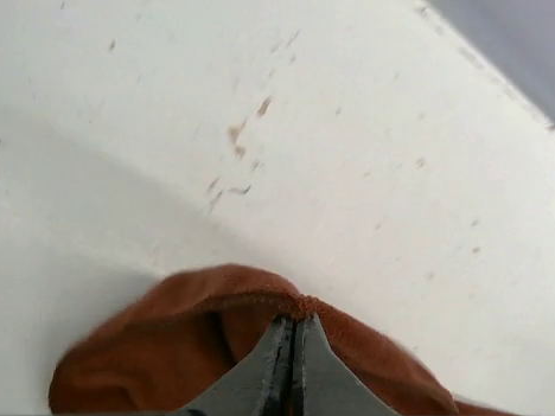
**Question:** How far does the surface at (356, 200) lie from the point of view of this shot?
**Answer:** 38.1 cm

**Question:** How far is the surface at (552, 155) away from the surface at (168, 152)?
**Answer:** 45.8 cm

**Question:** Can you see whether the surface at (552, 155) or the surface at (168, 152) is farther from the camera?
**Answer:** The surface at (552, 155)

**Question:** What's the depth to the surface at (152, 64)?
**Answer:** 31.8 cm

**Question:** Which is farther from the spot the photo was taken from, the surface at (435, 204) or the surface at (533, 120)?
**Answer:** The surface at (533, 120)

